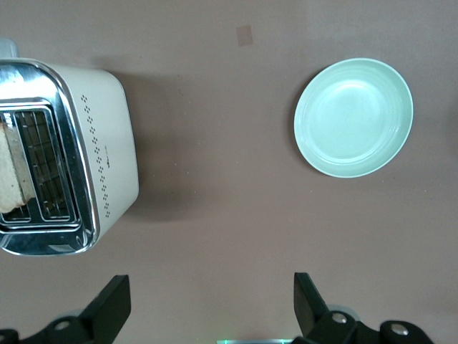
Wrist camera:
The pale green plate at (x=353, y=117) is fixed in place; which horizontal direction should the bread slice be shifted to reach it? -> right
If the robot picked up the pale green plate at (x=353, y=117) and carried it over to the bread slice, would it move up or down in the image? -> down
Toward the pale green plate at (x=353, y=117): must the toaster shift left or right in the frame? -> right
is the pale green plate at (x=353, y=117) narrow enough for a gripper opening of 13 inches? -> Yes
